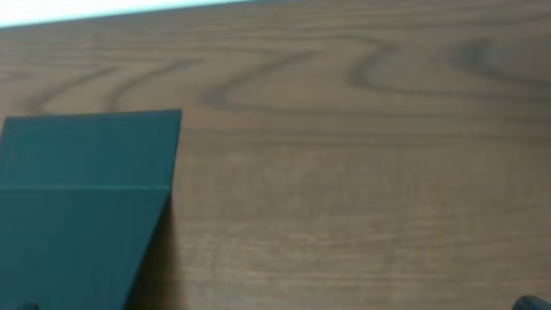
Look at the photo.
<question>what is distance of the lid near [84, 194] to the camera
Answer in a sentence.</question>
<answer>It's 17.1 inches away.</answer>
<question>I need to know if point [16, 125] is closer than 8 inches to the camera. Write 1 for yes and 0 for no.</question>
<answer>0</answer>
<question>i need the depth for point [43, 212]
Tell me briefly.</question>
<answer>Around 16.8 inches.</answer>
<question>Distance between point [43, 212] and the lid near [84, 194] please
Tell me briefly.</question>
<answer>Somewhere around 1.5 inches.</answer>
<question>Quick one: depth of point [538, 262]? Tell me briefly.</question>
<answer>Roughly 13.4 inches.</answer>
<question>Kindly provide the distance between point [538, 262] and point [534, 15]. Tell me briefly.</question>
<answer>Roughly 8.2 inches.</answer>
